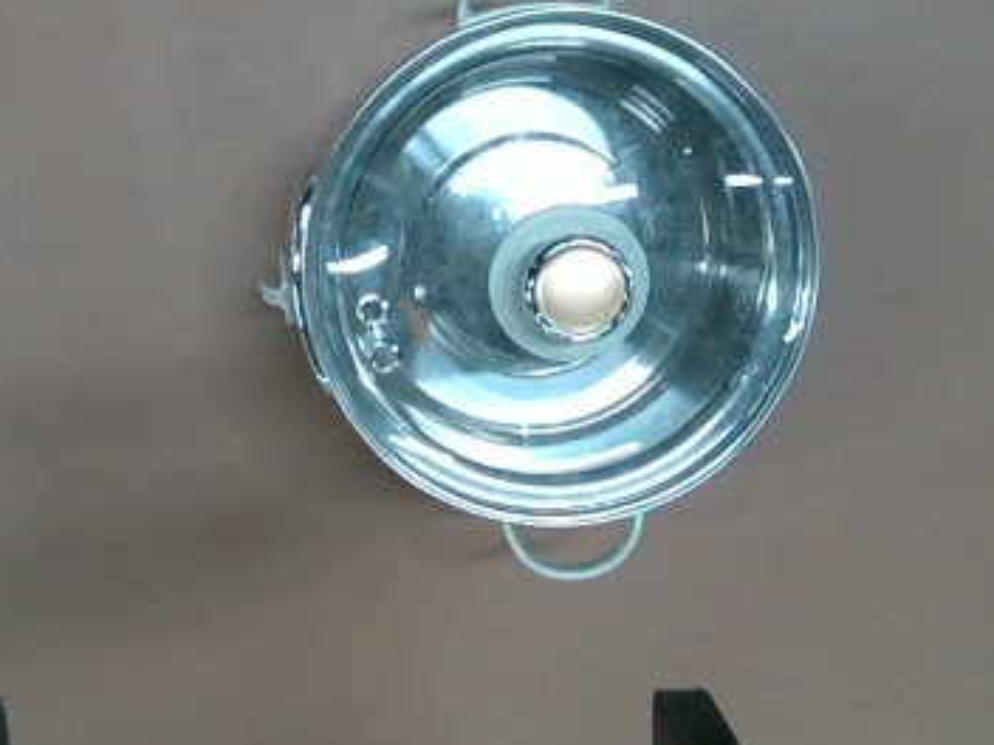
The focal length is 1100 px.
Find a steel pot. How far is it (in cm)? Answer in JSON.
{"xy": [552, 289], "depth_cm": 45.7}
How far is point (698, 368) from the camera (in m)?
0.553
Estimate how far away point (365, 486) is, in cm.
65.5
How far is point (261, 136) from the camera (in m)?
0.625
